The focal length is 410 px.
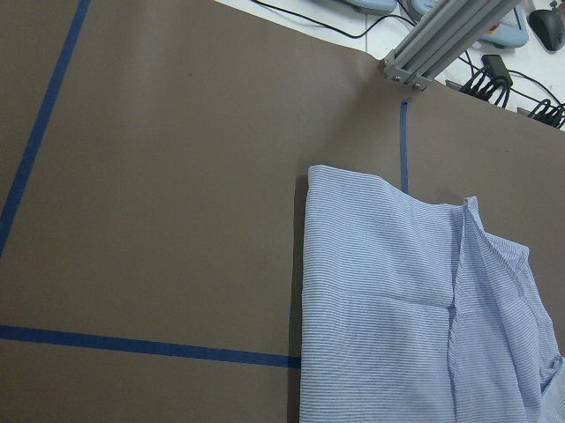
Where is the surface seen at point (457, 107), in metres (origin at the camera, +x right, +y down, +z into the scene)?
(0.254, -0.156, 0.597)

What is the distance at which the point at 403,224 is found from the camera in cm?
47.5

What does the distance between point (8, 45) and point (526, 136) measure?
687mm

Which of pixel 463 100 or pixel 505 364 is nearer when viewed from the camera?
pixel 505 364

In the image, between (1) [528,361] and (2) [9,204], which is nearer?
(2) [9,204]

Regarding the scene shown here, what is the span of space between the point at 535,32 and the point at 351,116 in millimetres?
755

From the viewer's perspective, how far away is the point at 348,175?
468 millimetres

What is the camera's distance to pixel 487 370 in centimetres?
44.6

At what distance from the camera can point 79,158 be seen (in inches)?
14.76

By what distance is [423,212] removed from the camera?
0.50 metres

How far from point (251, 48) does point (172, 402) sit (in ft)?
1.27

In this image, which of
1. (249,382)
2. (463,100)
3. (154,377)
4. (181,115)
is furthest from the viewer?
(463,100)

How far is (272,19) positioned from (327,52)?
18.3 cm

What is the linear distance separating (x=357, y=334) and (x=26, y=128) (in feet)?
1.20

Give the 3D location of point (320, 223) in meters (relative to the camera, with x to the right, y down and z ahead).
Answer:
(0.039, 0.010, 0.436)

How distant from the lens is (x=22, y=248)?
1.097 feet

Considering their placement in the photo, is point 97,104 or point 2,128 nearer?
point 2,128

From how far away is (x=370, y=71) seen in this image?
21.77 inches

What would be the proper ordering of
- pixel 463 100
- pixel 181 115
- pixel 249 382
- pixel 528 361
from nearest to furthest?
pixel 249 382, pixel 181 115, pixel 528 361, pixel 463 100

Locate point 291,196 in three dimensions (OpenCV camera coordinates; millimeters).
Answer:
(10, -19, 446)

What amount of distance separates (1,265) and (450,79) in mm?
758

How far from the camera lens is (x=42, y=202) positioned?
351 millimetres

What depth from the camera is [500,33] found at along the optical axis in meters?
0.85
